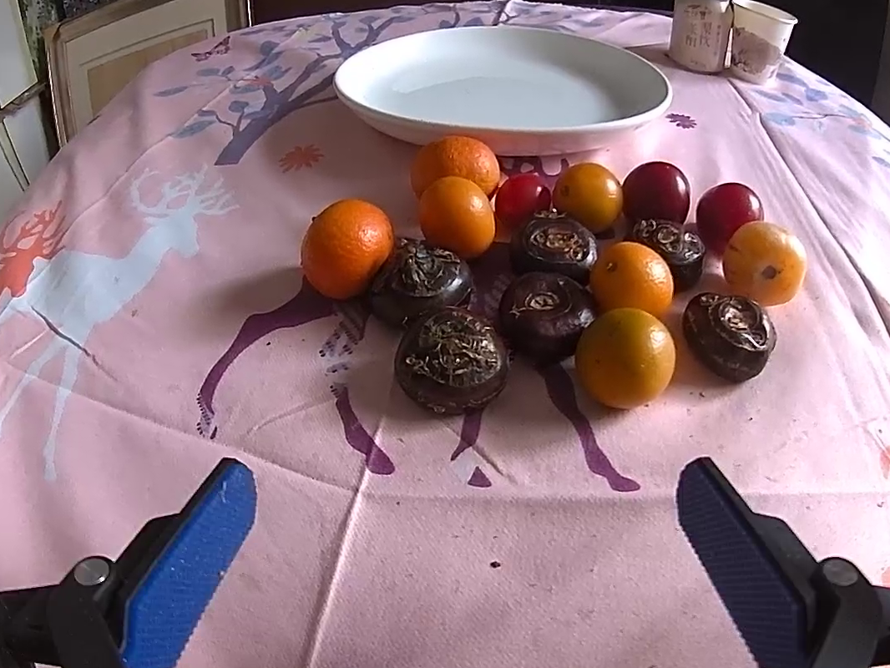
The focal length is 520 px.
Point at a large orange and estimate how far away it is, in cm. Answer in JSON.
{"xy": [348, 240], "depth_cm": 20.9}
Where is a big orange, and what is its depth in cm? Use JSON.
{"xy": [455, 210], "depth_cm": 22.6}
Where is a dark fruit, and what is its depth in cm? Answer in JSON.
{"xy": [548, 311], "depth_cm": 20.2}
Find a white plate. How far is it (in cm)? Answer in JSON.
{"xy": [520, 89], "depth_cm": 39.2}
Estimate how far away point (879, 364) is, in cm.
19.1
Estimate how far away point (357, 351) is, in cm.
21.4
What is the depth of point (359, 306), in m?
0.232
